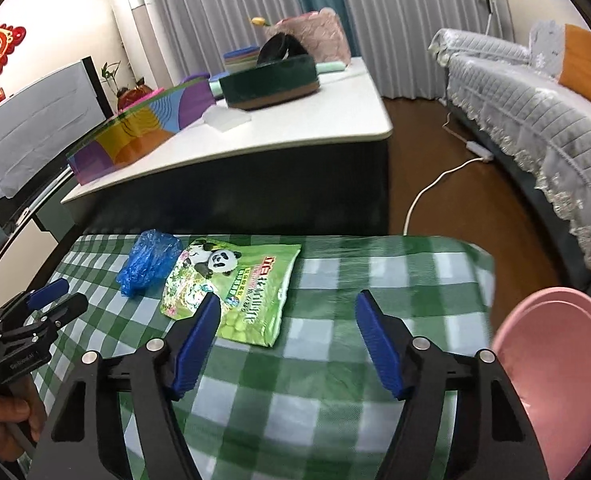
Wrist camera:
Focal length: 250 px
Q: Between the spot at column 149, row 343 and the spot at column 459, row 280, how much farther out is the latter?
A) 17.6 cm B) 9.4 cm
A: B)
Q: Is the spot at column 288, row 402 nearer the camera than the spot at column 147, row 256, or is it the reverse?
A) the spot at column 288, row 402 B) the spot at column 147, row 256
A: A)
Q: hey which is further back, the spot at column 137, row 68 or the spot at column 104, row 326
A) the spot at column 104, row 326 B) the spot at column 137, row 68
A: B)
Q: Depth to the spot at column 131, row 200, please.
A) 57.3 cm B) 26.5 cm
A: B)
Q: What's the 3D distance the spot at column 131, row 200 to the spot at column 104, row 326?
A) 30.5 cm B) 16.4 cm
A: B)
